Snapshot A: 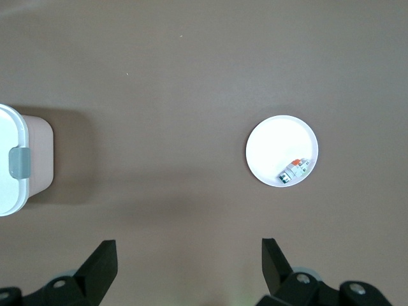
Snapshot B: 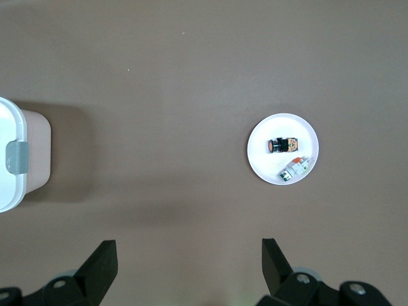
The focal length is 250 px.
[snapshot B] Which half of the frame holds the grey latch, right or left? Left.
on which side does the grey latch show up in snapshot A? Left.
